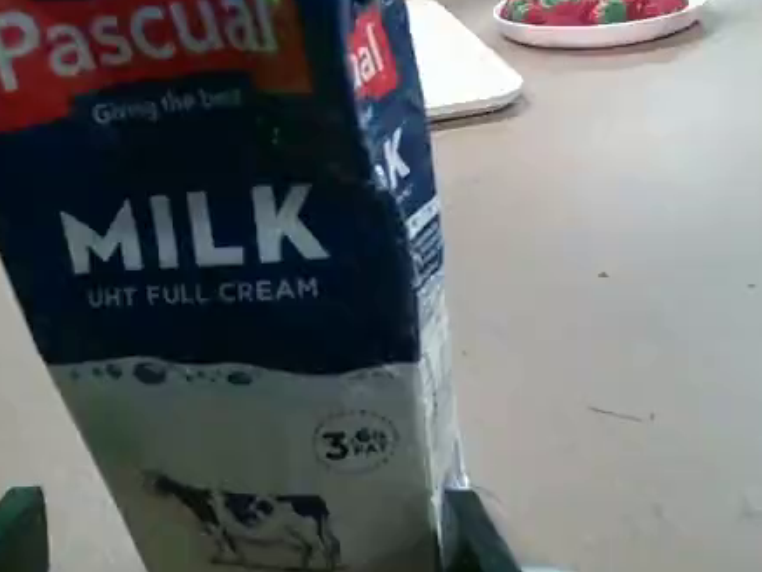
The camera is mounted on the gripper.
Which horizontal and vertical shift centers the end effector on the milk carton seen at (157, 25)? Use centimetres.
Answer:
Move 0.8 cm to the left and 9.3 cm up.
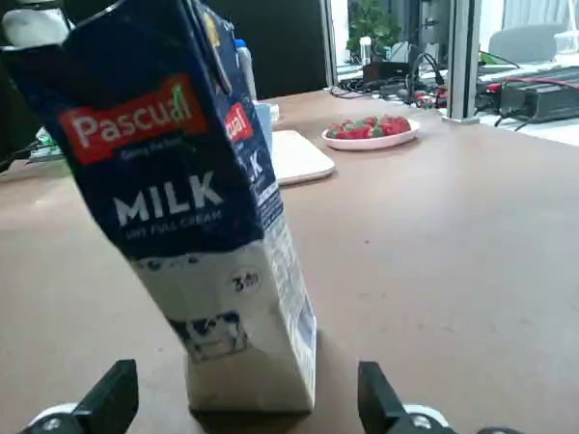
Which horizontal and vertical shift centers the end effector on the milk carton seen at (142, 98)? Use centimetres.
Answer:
Move 3.8 cm to the left and 10.5 cm up.
